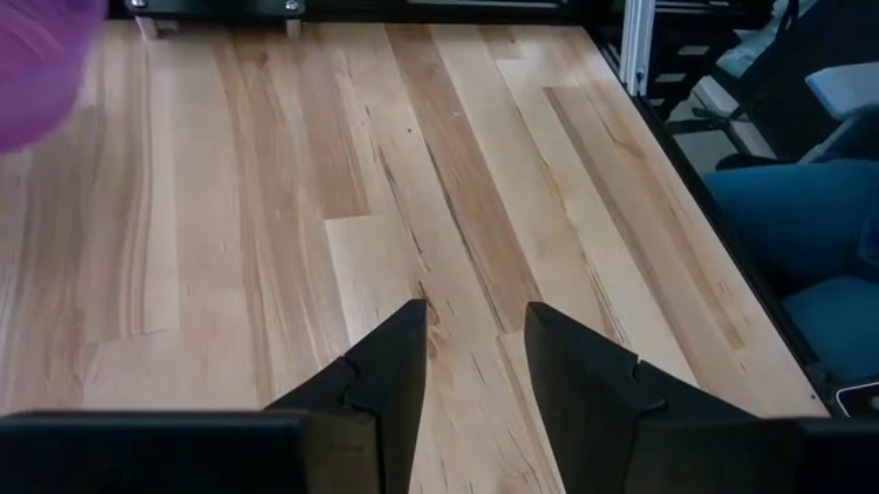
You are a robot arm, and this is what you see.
The distance from the fingertips to the pink bowl located at (32, 52) is 15.8cm.
